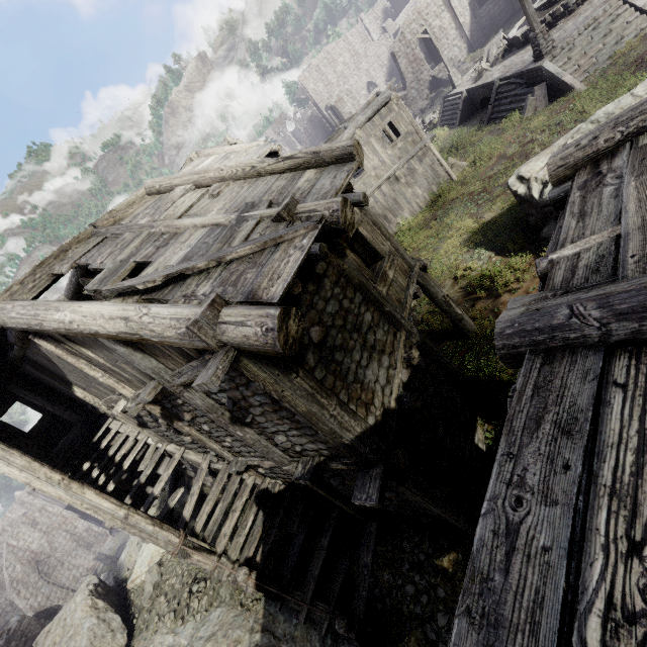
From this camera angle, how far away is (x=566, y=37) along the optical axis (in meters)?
15.5

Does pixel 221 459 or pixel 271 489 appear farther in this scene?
pixel 221 459

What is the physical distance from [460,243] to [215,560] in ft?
43.1

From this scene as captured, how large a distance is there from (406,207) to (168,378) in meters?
16.1

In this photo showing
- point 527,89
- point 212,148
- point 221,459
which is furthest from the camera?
point 527,89

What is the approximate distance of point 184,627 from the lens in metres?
10.1

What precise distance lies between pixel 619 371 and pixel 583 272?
0.88m

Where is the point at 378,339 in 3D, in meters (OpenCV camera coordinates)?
(1.02, 0.29, 6.02)

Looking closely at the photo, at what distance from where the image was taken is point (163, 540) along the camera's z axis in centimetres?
700

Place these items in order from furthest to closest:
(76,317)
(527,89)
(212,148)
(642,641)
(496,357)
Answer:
(527,89) > (212,148) > (496,357) > (76,317) > (642,641)

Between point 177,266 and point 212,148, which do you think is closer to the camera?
point 177,266

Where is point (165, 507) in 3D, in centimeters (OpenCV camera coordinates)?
(-423, 493, 864)

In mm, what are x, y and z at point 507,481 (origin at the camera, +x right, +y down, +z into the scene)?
(972, 834, 1705)

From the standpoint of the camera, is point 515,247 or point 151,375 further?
point 515,247

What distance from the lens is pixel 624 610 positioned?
1.15m

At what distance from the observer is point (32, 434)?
10992 mm

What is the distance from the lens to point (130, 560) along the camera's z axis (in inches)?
599

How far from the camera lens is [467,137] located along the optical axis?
19312mm

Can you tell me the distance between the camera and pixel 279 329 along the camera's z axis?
3.54 meters

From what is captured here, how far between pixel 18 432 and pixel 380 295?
12.9 m

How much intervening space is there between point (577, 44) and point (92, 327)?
73.7ft

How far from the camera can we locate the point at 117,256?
654 centimetres

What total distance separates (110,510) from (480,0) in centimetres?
5607
